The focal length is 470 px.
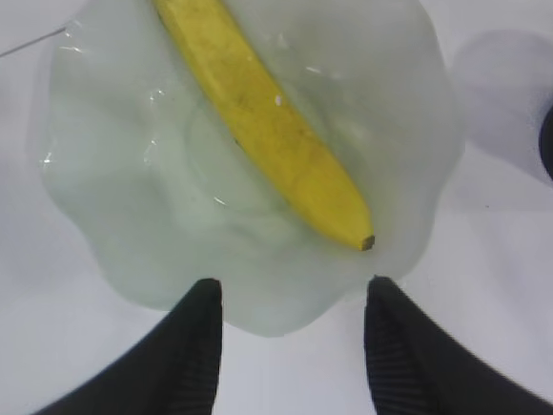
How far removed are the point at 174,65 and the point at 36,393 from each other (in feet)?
0.69

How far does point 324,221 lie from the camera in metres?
0.25

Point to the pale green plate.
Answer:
(152, 215)

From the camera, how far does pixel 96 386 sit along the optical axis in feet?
0.24

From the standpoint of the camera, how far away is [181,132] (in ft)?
0.97

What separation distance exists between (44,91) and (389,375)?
291mm

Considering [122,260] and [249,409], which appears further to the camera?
[249,409]

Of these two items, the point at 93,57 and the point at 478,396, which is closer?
the point at 478,396

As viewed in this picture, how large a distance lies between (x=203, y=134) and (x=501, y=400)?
252 mm

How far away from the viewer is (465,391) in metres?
0.07

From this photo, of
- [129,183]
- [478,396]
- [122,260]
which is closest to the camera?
[478,396]

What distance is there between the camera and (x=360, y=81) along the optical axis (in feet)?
0.93

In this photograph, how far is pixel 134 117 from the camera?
0.935 ft

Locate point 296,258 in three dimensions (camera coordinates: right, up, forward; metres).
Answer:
(0.012, -0.030, 0.277)

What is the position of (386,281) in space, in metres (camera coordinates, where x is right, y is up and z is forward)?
(0.027, -0.018, 0.117)

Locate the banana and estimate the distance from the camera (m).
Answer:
[266, 129], 0.260 m

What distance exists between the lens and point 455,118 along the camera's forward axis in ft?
0.81

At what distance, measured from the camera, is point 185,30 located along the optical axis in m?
0.26

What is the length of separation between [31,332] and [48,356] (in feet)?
0.06
